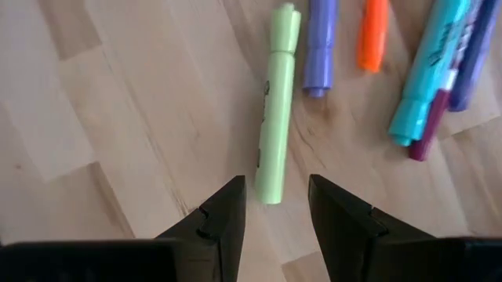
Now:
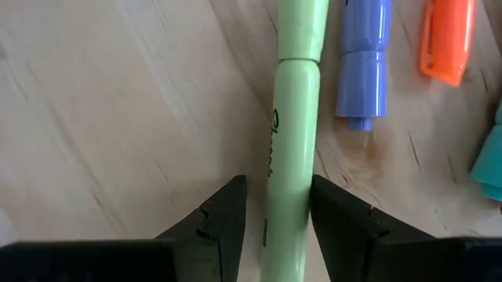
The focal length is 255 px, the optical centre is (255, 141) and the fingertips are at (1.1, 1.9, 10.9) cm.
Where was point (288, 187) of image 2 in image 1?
[273, 131]
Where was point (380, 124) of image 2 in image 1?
[331, 96]
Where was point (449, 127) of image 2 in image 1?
[375, 100]
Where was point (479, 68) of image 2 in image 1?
[394, 65]
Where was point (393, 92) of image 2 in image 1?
[340, 76]
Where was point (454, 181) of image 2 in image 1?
[380, 136]
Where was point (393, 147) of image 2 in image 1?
[340, 112]
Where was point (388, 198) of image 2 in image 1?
[337, 146]
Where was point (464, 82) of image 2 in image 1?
[386, 74]
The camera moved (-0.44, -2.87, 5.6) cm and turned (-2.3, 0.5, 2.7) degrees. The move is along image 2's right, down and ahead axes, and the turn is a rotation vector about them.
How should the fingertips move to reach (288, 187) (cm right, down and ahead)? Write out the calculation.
In image 1: (273, 131)
Lens distortion: small
Without the rotation = (273, 131) rotated by (2.3, -0.5, -2.7) degrees = (270, 120)
Shift in y = 120 - 187 = -67 px
Pixels from centre = 120 - 141 = -21 px
Depth = (focal length * move down - pixels from centre * move ahead) / shift = (255 * (-2.87) - (-21) * 5.6) / (-67) = (-731.85 - (-117.6)) / (-67) = -614.25 / (-67) = 9.2 cm
Right of the camera = (x - centre x) * depth / focal length = (288 - 255) * 9.2 / 255 = 1.2 cm
Down from the camera = (y - centre y) * depth / focal length = (187 - 141) * 9.2 / 255 = 1.7 cm
From the fingertips = (right, down, depth) - fingertips = (1.2, 1.7, 9.2) - (1.1, 1.9, 10.9) = (0.1, -0.2, -1.7) cm
If I closed now, would that point be between the fingertips? yes
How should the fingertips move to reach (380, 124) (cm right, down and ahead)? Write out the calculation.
In image 1: (331, 96)
Lens distortion: small
Without the rotation = (331, 96) rotated by (2.3, -0.5, -2.7) degrees = (327, 82)
Shift in x = 327 - 380 = -53 px
Pixels from centre = 327 - 255 = 72 px
Depth = (focal length * move right - pixels from centre * move ahead) / shift = (255 * (-0.44) - 72 * 5.6) / (-53) = (-112.2 - 403.2) / (-53) = -515.4 / (-53) = 9.7 cm
Right of the camera = (x - centre x) * depth / focal length = (380 - 255) * 9.7 / 255 = 4.8 cm
Down from the camera = (y - centre y) * depth / focal length = (124 - 141) * 9.7 / 255 = -0.6 cm
From the fingertips = (right, down, depth) - fingertips = (4.8, -0.6, 9.7) - (1.1, 1.9, 10.9) = (3.7, -2.5, -1.2) cm
If I closed now, would that point be between the fingertips? no
